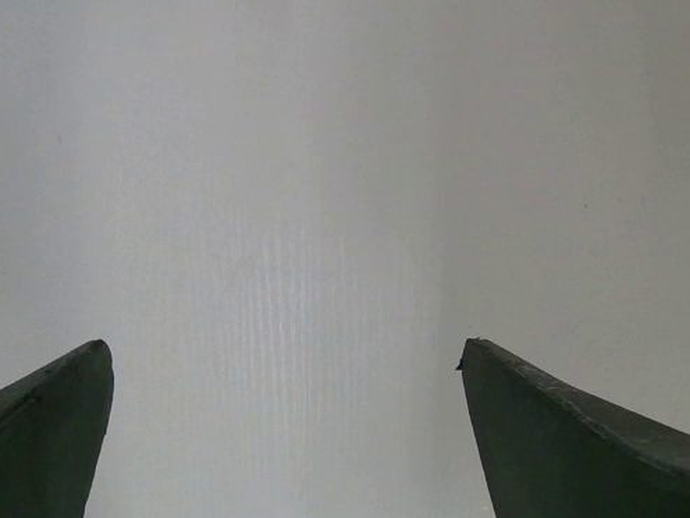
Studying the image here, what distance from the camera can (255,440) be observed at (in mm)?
247

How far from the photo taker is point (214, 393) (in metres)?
0.24

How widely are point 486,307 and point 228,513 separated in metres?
0.15

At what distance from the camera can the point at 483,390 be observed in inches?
5.35

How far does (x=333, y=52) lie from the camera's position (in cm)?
24.8

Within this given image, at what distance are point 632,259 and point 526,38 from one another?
0.14 meters

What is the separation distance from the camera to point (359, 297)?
0.26 m

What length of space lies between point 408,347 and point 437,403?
0.03 meters

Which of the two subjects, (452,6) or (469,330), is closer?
(452,6)

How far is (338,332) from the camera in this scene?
261 millimetres

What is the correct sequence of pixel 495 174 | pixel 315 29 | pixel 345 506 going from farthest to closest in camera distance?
pixel 495 174 → pixel 345 506 → pixel 315 29

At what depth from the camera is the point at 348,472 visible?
0.886 feet

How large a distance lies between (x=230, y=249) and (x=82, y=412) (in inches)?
4.71

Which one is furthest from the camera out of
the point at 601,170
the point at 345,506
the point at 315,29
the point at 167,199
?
the point at 601,170

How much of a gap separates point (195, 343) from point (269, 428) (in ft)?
0.17

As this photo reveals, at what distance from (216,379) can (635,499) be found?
184mm

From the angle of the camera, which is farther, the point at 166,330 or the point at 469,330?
the point at 469,330

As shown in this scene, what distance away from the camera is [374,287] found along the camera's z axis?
0.27 meters

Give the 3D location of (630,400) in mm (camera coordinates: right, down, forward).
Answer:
(162, 81, 351)

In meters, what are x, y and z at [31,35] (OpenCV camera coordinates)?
(-0.107, -0.076, 0.196)

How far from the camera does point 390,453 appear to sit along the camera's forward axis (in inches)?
11.00

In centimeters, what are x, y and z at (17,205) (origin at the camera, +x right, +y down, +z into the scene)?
(-11.4, -1.9, 19.9)

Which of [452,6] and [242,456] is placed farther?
[452,6]
